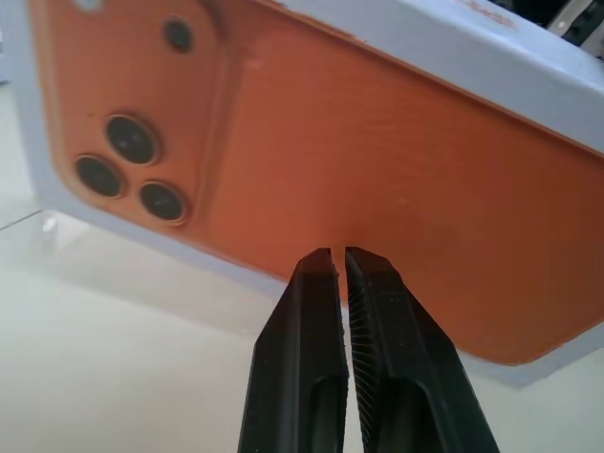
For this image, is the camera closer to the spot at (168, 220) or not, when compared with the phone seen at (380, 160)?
Nope
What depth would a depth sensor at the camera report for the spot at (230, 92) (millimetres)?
89 millimetres
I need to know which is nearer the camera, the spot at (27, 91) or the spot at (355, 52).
The spot at (355, 52)
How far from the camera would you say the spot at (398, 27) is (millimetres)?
74 millimetres
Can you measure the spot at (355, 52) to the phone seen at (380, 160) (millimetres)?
24 millimetres
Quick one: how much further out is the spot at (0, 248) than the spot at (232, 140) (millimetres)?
113 millimetres
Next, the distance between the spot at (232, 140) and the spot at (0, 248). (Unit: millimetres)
192 millimetres
